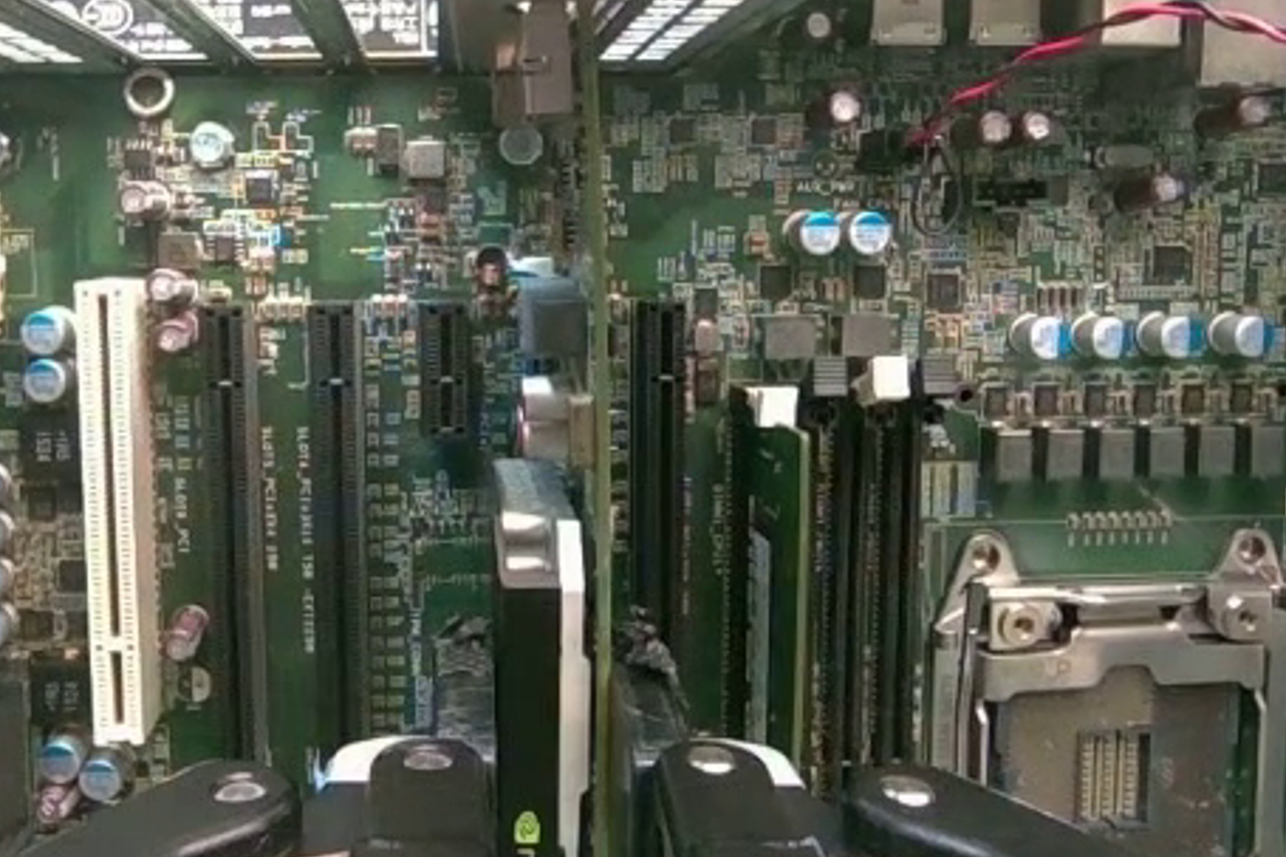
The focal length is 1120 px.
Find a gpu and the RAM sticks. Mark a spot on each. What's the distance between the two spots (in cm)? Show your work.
Gpu: at (549, 683), depth ≈ 13.5 cm
RAM sticks: at (761, 541), depth ≈ 20.5 cm
Difference in the image plane ≈ 4.3 cm
Depth difference = 20.5 - 13.5 = 7.0 cm
Distance = √(difference in the image plane² + depth difference²) = √(4.3² + 7.0²) = 8.2 cm
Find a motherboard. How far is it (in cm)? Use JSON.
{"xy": [385, 371], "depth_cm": 21.4}
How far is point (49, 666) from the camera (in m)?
0.214
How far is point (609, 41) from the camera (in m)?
0.176
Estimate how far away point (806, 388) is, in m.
0.202
